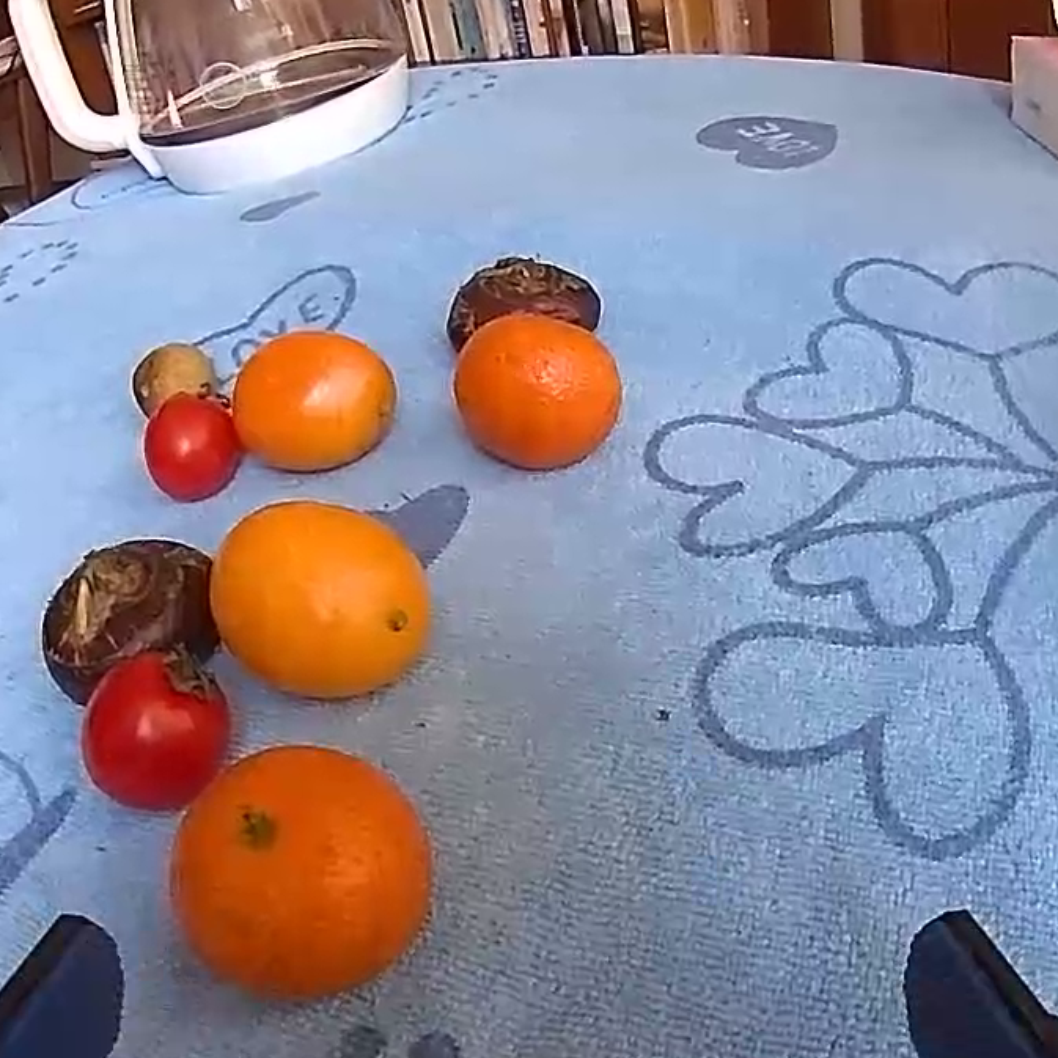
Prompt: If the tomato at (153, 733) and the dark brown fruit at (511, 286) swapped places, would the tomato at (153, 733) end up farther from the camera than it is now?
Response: yes

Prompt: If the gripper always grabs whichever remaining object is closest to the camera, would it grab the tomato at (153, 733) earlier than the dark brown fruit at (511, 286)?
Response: yes

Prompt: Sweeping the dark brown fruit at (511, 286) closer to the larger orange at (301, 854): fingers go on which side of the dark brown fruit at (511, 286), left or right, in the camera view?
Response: right

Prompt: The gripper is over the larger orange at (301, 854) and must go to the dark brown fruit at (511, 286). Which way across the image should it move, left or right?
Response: right

